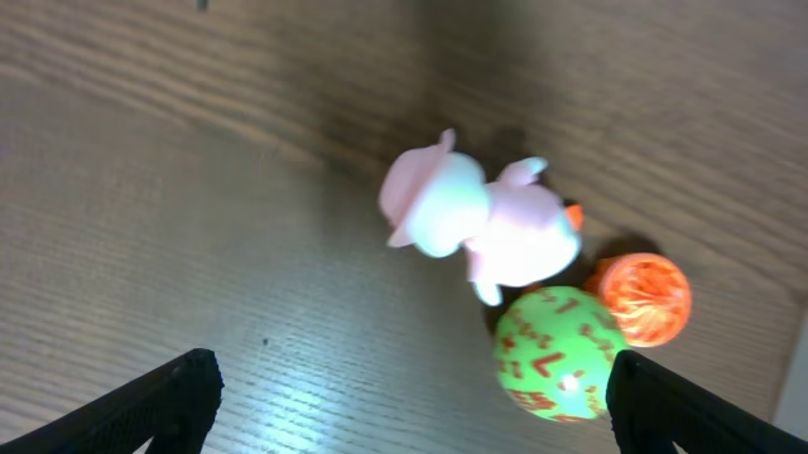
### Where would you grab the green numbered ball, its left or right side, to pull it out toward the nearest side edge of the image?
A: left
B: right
B: right

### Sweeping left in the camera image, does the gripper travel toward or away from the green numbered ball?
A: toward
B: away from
B: away from

